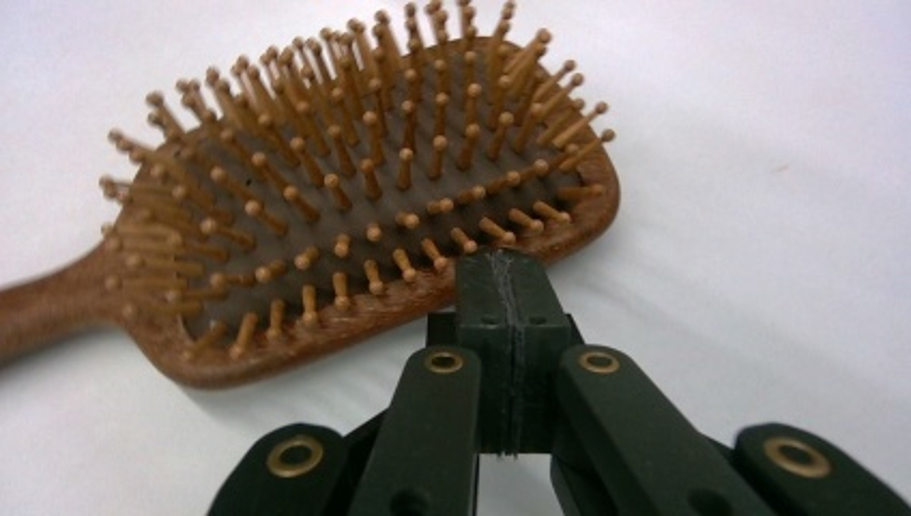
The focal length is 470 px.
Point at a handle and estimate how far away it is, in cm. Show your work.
Position in the image: (59, 304)
Opposite edges: (41, 277), (64, 335)
Apparent size = sqrt((64 - 41)^2 + (335 - 277)^2) = 62 px
True size ≈ 1.8 cm
Depth = focal length * true size / apparent size = 470 * 1.8 / 62 = 13.6 cm
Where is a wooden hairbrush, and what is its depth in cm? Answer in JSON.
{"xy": [381, 155], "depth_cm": 11.2}
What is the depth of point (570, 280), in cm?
12.9
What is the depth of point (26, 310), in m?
0.124
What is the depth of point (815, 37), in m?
0.167
